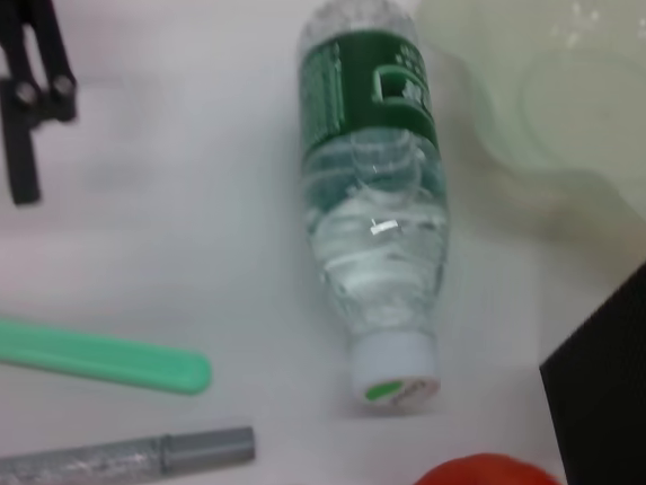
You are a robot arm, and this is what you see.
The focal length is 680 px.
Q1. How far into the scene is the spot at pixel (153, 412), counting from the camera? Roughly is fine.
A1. About 0.26 meters.

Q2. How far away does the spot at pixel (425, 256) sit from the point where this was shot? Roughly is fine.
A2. Looks like 0.25 meters.

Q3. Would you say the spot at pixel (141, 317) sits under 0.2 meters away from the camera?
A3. No.

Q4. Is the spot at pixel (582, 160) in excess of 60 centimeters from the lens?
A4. No.

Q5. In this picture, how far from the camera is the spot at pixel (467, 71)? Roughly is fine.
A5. It's 0.29 meters away.

